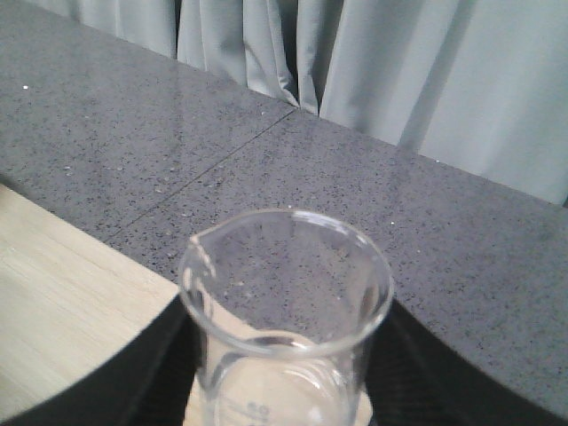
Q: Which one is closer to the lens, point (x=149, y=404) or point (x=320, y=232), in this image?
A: point (x=149, y=404)
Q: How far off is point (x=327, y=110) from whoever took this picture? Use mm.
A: 538
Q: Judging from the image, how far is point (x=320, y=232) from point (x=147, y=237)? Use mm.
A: 245
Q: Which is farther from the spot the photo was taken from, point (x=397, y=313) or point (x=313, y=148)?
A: point (x=313, y=148)
